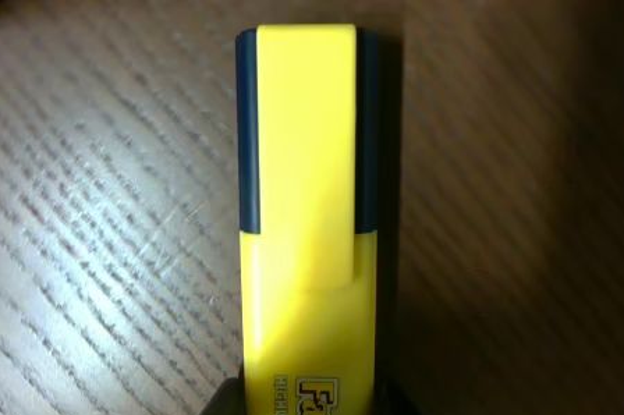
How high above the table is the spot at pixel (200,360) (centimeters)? Approximately 0 centimetres
